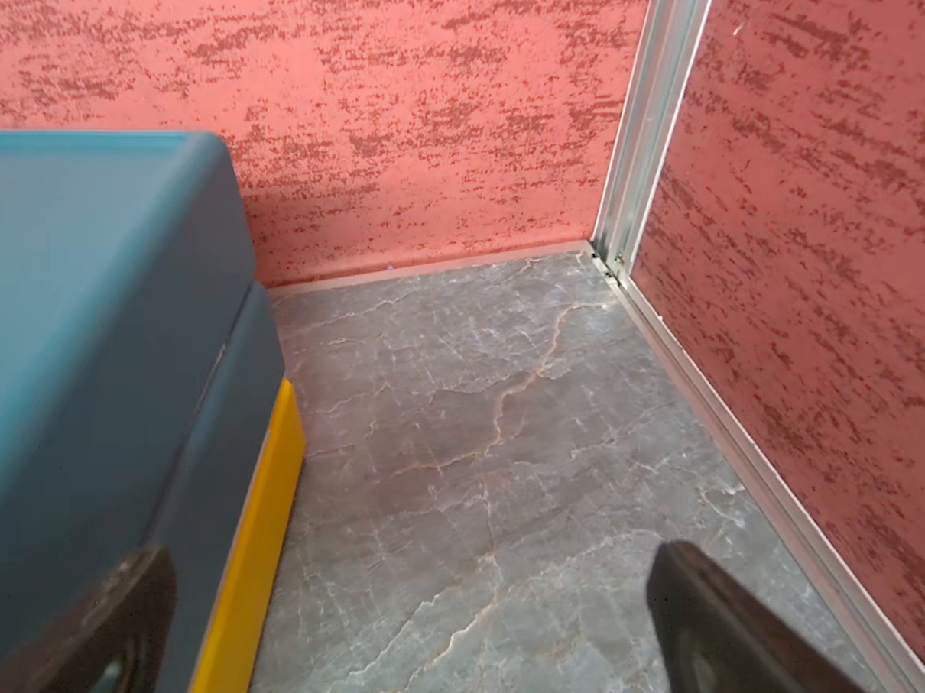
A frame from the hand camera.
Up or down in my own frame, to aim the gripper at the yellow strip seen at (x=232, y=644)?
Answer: down
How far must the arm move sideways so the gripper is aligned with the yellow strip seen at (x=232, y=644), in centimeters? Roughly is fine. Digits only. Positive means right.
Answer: -8
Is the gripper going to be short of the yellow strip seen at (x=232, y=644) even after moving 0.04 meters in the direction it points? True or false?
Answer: true
